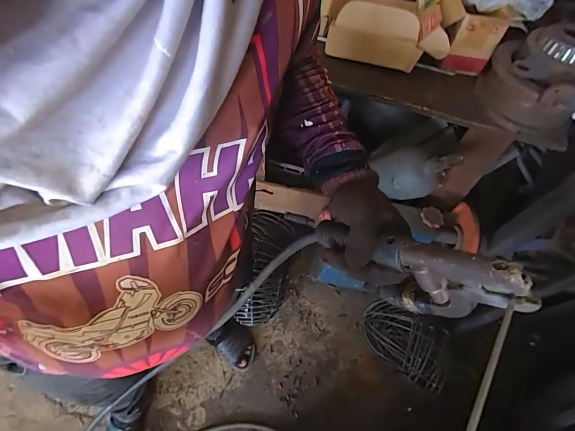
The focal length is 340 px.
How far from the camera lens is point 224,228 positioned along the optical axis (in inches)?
11.36

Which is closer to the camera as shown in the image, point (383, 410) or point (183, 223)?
point (183, 223)

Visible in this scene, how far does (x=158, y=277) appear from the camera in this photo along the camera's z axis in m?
0.261

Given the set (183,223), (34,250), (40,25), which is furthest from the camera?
(183,223)

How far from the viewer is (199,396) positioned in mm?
1105

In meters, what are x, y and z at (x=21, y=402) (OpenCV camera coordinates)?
(-0.766, 0.531, 1.050)

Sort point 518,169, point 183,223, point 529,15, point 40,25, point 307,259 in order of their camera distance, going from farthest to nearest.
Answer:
point 307,259
point 518,169
point 529,15
point 183,223
point 40,25

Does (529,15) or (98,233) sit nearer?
(98,233)

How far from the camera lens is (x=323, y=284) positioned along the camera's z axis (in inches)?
50.98

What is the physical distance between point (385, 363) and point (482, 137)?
819 mm

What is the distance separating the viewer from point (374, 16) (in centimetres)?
75.3

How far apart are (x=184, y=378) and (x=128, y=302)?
0.992m

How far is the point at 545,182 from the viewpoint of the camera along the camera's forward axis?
989mm

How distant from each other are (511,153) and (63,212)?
3.740ft

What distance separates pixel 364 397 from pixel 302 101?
106.3 centimetres

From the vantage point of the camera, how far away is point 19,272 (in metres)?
0.216

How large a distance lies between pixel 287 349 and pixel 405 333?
39.7 centimetres

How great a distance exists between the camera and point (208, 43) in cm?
15.2

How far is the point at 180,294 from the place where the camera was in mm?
278

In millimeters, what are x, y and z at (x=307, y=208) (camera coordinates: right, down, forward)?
(72, -32, 1193)

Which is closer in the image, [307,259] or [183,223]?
[183,223]

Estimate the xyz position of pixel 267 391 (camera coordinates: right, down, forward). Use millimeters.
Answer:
(-62, 551, 1129)

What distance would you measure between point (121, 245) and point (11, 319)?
0.326 ft
